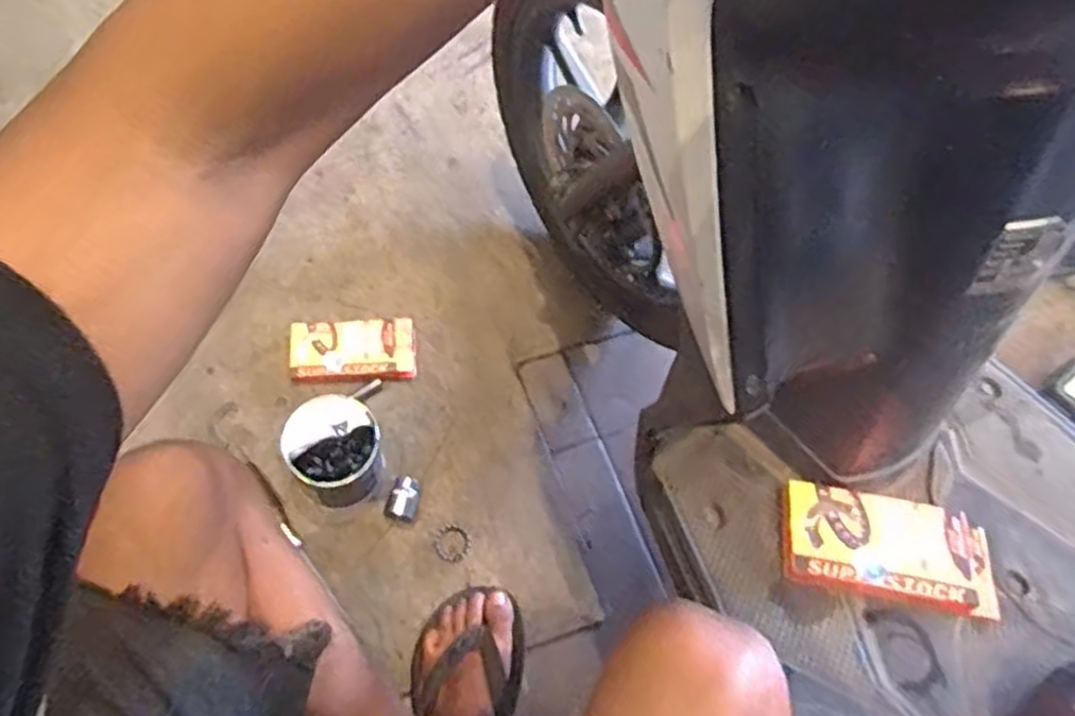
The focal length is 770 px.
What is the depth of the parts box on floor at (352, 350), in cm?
101.9
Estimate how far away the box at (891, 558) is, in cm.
59.7
